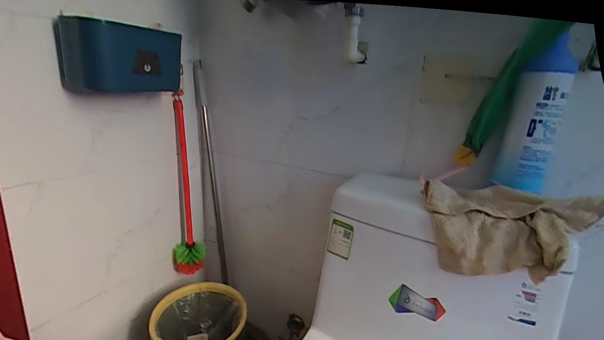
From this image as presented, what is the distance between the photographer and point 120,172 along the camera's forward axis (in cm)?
74.3

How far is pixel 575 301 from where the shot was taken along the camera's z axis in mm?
603

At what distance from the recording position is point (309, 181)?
84.2 centimetres

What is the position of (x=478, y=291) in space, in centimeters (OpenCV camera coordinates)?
(26.2, 18.0, 47.4)

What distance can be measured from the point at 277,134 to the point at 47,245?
2.008ft

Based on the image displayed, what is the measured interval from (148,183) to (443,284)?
26.53 inches

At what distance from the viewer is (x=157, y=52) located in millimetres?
653

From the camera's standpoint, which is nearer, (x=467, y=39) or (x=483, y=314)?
(x=483, y=314)

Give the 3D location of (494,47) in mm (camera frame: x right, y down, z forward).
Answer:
(334, -213, 555)

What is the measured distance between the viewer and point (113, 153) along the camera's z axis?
718 mm

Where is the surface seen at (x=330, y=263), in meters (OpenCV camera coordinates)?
(0.053, 0.175, 0.601)

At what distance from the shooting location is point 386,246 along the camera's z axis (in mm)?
537

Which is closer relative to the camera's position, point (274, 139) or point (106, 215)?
point (106, 215)

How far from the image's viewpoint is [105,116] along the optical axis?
0.678m

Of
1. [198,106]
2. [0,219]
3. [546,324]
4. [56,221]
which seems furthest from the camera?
[198,106]

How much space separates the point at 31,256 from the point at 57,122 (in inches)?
11.23

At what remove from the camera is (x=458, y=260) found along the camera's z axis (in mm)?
465

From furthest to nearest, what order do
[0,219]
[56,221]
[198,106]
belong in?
[198,106] → [56,221] → [0,219]

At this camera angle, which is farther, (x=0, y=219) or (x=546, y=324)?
(x=0, y=219)

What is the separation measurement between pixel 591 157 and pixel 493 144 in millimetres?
173

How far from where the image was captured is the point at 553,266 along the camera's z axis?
1.288 feet

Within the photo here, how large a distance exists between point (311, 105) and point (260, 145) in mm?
409

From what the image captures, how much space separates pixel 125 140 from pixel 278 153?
46.7 centimetres
